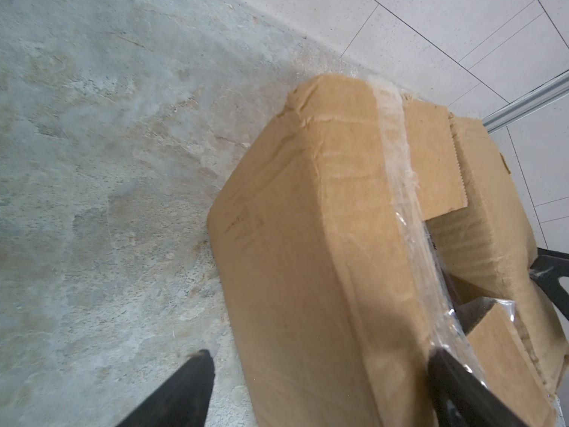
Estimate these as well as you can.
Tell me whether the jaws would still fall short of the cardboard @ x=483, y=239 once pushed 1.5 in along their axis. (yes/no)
Yes.
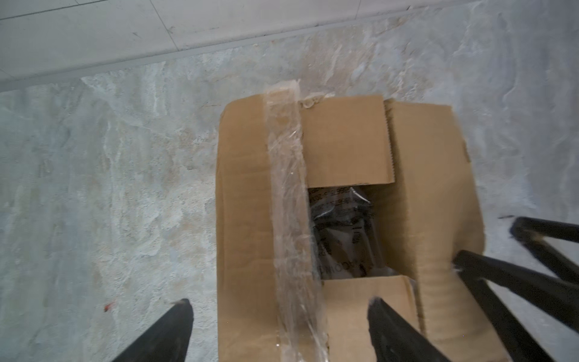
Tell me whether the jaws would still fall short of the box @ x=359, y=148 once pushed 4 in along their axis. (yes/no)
No.
